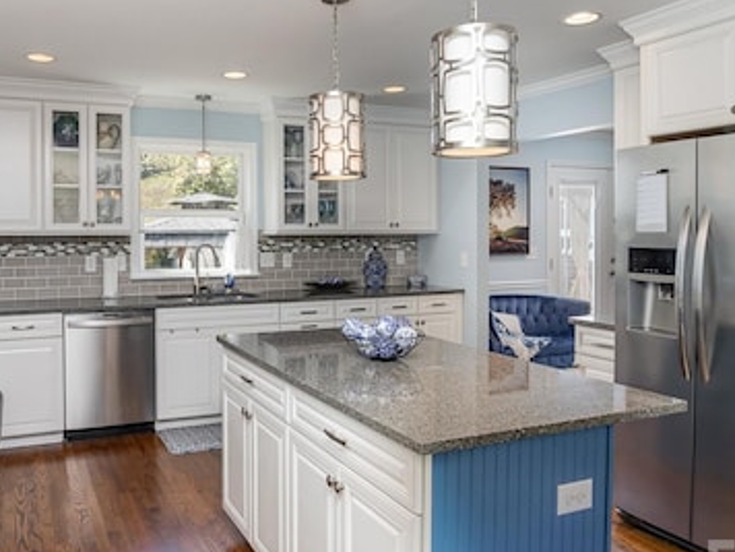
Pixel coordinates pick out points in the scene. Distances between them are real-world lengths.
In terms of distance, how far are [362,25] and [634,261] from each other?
168cm

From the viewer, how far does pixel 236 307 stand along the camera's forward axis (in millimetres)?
4466

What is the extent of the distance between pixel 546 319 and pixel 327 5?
14.1 feet

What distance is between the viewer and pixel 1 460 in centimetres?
362

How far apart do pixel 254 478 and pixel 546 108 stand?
10.7ft

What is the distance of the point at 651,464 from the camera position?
3.18 meters

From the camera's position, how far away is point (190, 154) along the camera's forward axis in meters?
4.83

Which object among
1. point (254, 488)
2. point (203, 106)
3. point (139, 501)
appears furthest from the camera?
point (203, 106)

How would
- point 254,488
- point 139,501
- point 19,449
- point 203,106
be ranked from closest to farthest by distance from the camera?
point 254,488
point 139,501
point 19,449
point 203,106

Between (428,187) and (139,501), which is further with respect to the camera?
(428,187)

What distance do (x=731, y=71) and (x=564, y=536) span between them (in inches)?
81.2

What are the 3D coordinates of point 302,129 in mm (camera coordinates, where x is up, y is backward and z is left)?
(1169, -5026, 526)

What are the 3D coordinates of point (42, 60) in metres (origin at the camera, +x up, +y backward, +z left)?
(1.26, -3.43, 1.90)

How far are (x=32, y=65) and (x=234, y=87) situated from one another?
1.38m

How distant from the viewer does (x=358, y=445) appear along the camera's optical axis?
189 cm

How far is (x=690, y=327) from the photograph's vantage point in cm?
291

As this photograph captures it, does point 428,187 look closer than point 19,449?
No

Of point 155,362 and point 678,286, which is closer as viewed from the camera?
point 678,286

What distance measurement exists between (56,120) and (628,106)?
11.5ft

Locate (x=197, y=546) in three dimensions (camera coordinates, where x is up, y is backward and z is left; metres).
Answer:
(-1.16, -2.79, 0.74)

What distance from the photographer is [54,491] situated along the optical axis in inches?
128

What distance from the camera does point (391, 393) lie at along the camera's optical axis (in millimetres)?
2017

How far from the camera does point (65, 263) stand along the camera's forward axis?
4398 mm
